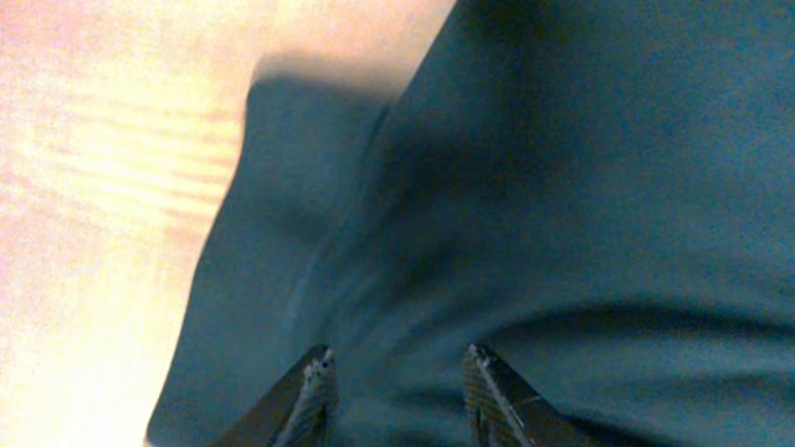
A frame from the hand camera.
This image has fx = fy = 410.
the fabric at (564,234) approach depth from the gripper tips = 9 cm.
